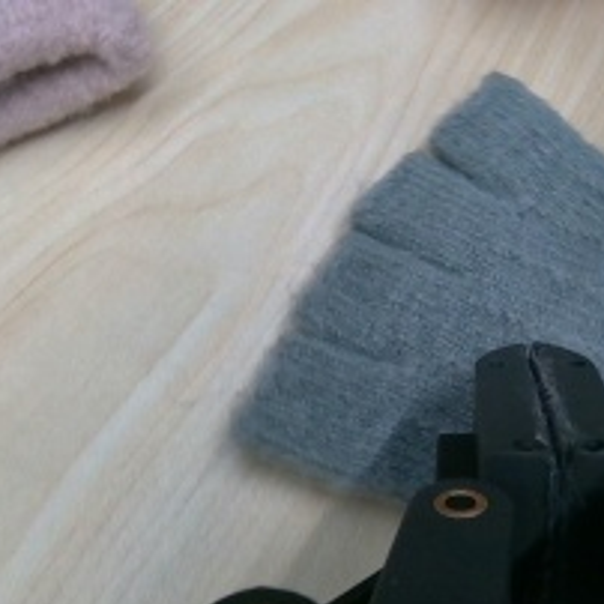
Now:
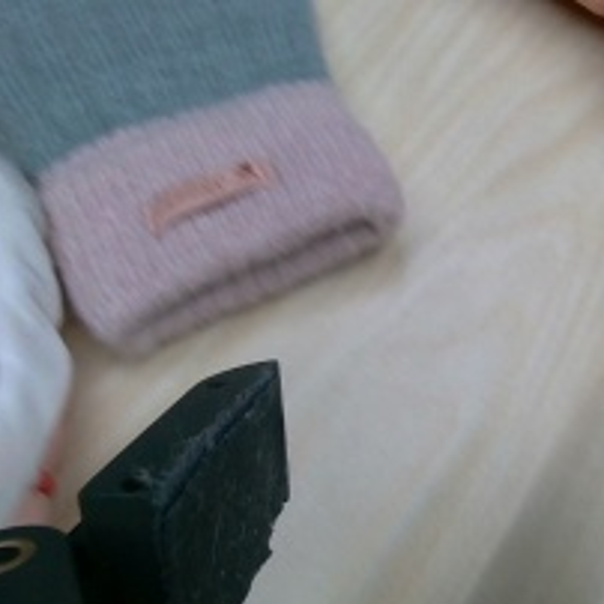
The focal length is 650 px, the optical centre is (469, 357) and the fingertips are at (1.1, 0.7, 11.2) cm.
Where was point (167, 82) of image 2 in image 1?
out of view
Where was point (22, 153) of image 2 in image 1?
out of view
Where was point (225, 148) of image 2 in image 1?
out of view
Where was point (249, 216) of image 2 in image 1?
out of view
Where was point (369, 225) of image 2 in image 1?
[98, 61]
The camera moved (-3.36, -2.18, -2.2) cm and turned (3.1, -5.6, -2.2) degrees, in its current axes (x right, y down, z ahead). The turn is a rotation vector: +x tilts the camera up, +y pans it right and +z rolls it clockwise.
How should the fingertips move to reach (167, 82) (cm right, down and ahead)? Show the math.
In image 1: out of view, so can't triangulate
Depth by eye: about 18.6 cm
Right of the camera = (x - centre x) * depth / focal length = (167 - 469) * 18.6 / 650 = -8.6 cm
Down from the camera = (y - centre y) * depth / focal length = (82 - 357) * 18.6 / 650 = -7.9 cm
From the fingertips = (right, down, depth) - fingertips = (-8.6, -7.9, 18.6) - (1.1, 0.7, 11.2) = (-9.7, -8.6, 7.4) cm
Between the fingers? no
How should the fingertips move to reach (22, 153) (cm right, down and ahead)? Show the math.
In image 1: out of view, so can't triangulate
Depth by eye: about 17.1 cm
Right of the camera = (x - centre x) * depth / focal length = (22 - 469) * 17.1 / 650 = -11.8 cm
Down from the camera = (y - centre y) * depth / focal length = (153 - 357) * 17.1 / 650 = -5.4 cm
From the fingertips = (right, down, depth) - fingertips = (-11.8, -5.4, 17.1) - (1.1, 0.7, 11.2) = (-12.9, -6.1, 5.9) cm
Between the fingers? no
